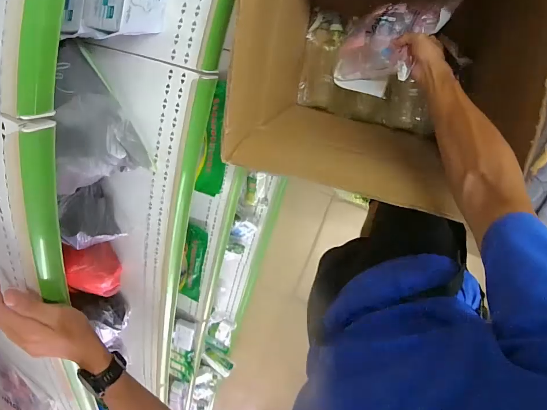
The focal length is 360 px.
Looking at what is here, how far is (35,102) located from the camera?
0.735 ft

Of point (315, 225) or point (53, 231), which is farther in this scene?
point (315, 225)

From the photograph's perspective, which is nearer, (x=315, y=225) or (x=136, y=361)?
(x=136, y=361)

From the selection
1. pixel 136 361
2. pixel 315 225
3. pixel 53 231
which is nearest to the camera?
pixel 53 231

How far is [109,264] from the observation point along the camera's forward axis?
27.35 inches

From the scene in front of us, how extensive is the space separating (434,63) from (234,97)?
0.989 ft

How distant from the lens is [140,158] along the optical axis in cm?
58.3

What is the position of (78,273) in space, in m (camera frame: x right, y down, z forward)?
(-0.414, 0.144, 0.663)

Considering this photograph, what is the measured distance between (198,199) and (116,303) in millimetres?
386

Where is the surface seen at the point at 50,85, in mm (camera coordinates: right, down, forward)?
(-175, -92, 227)

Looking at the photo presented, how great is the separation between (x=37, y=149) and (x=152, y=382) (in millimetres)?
935

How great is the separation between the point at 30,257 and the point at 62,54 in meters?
0.384

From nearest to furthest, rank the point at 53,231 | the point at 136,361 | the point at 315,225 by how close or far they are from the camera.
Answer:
the point at 53,231 → the point at 136,361 → the point at 315,225

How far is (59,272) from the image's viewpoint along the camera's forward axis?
32.7 cm

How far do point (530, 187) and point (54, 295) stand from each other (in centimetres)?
101.0

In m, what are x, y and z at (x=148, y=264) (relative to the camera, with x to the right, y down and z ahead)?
(-0.264, 0.125, 0.714)

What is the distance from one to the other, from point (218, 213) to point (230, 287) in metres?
0.754

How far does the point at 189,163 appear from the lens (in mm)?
590

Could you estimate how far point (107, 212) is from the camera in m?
0.643

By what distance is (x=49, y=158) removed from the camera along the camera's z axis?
0.850 ft

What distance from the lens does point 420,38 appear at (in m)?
0.496

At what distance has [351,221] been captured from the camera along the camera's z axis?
4.824 ft

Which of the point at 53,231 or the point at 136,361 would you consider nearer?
the point at 53,231
